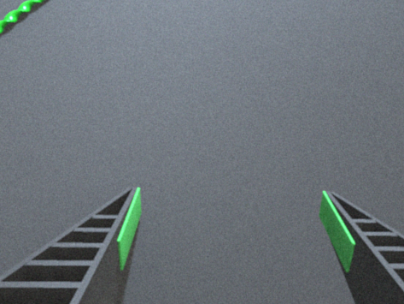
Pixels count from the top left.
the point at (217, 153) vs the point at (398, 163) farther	The point at (398, 163)
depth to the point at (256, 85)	22.1 centimetres
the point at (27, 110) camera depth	15.0 centimetres
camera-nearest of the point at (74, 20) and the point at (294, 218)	The point at (294, 218)
